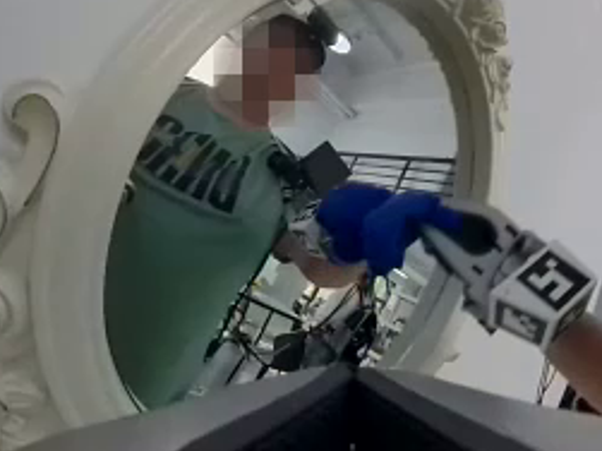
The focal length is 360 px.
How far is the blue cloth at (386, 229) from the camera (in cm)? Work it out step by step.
Real span ≈ 9.3 cm
Edges: (379, 275), (392, 192)
Apparent span = √((392 - 379)² + (275 - 192)²) = 84 px
Depth = focal length · real span / apparent span = 360 · 9.3 / 84 = 39.9 cm
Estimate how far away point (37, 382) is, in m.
0.190
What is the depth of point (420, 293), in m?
0.548
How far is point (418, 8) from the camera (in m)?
0.414
